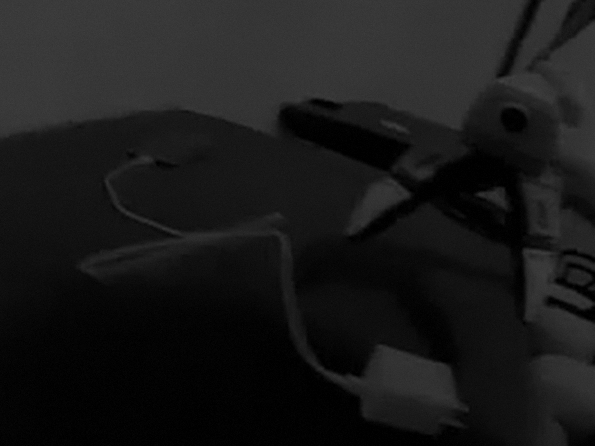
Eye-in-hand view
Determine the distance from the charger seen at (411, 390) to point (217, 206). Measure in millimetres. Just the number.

319

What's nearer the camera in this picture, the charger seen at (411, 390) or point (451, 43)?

charger seen at (411, 390)

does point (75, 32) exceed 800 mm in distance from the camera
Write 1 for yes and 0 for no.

0

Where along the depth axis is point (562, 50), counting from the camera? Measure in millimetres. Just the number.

2029

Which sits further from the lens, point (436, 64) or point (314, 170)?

point (436, 64)

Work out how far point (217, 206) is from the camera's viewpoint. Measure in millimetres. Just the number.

504

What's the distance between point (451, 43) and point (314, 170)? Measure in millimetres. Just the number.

1861

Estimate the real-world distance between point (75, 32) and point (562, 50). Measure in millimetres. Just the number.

2233

